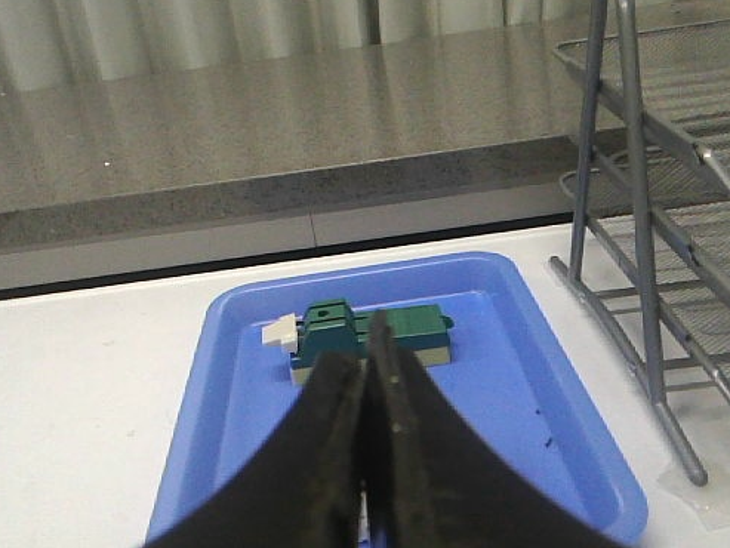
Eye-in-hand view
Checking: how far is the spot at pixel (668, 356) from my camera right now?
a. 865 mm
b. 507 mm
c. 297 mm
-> b
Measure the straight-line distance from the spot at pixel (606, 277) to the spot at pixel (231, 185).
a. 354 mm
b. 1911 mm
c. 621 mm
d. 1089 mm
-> a
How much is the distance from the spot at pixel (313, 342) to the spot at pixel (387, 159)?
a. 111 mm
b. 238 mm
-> b
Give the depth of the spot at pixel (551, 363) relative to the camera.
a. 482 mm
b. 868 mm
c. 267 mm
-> a
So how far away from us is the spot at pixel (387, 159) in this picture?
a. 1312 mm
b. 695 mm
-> b
